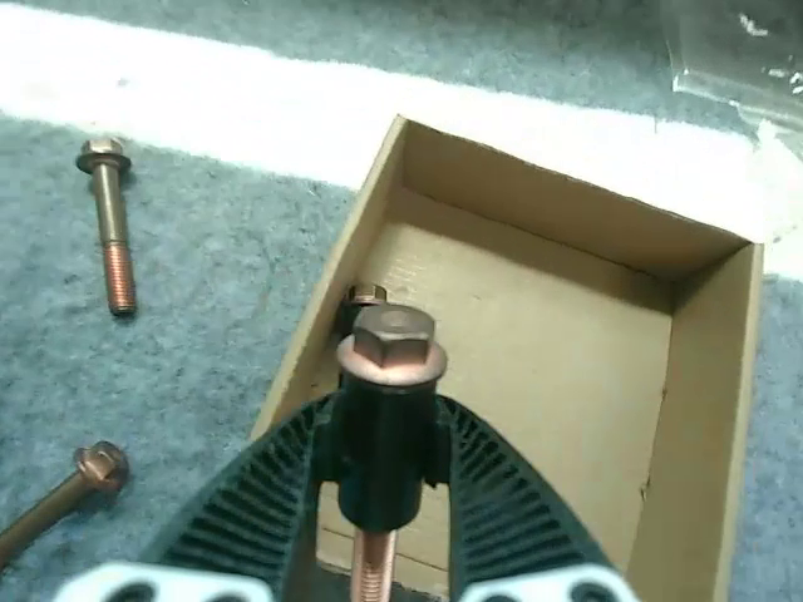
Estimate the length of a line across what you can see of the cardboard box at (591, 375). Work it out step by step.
Real span ≈ 15.1 cm
Edges: (326, 265), (744, 439)
Span in the image = √((744 − 326)² + (439 − 265)²) = 453 px
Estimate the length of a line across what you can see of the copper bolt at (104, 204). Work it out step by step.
Real span ≈ 6.8 cm
Edges: (102, 139), (108, 304)
Span in the image = √((108 − 102)² + (304 − 139)²) = 165 px
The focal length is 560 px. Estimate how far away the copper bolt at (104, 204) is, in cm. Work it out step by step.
Depth = focal length × real span / span in the image = 560 × 6.8 / 165 = 23.1 cm
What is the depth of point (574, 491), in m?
0.225
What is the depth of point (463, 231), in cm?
25.7
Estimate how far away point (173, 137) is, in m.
0.255
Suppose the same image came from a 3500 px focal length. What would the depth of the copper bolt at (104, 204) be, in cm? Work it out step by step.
Depth = focal length × real span / span in the image = 3500 × 6.8 / 165 = 144.2 cm
